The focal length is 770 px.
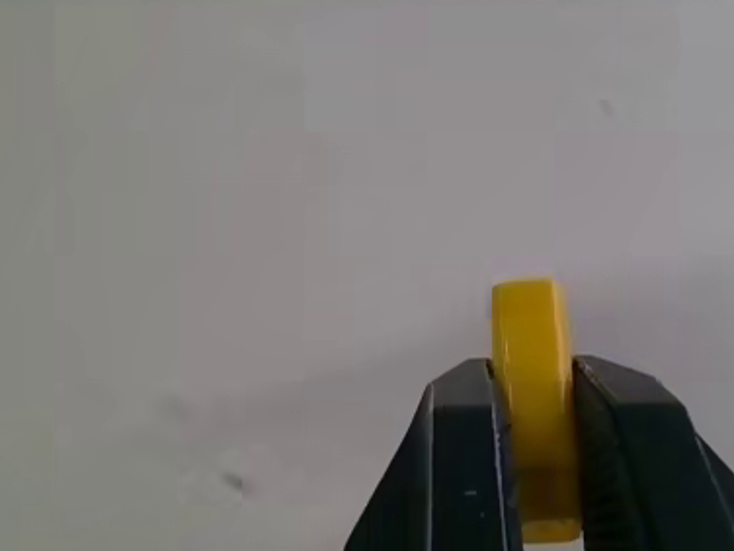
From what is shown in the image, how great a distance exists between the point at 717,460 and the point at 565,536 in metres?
0.023

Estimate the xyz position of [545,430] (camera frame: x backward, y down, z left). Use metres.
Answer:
(-0.087, 0.018, -0.021)

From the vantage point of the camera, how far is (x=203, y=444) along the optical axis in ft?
0.509

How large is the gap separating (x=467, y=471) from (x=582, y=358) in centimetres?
3.0

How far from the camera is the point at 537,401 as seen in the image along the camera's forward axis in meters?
0.089

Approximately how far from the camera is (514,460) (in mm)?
85

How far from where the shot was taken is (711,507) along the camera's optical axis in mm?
62

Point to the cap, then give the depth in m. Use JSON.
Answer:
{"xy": [531, 393], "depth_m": 0.089}

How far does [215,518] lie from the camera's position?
145 mm

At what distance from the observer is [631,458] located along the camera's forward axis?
6.7 cm

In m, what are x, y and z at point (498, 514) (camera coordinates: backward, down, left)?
(-0.064, 0.021, -0.011)

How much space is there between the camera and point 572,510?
3.23 inches

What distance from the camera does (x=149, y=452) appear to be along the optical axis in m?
0.154
